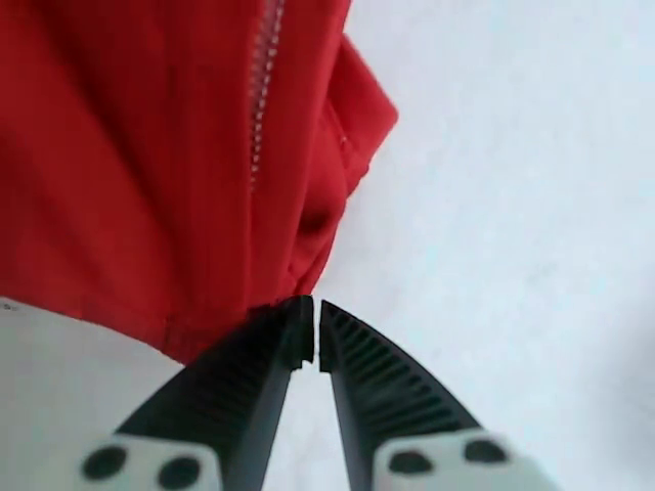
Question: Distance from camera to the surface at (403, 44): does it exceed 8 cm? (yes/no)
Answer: Yes

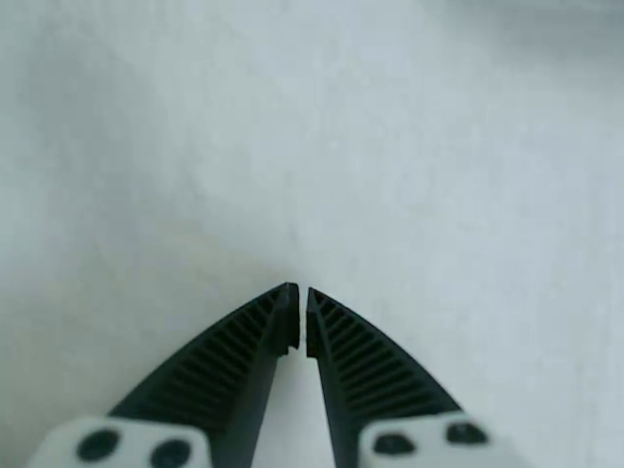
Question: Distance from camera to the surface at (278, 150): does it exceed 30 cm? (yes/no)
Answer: No

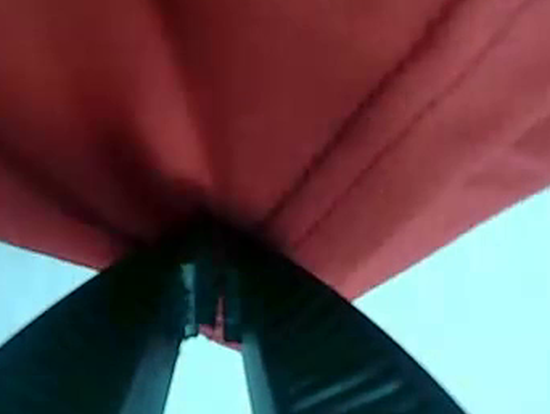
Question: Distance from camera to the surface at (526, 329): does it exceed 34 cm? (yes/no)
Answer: No

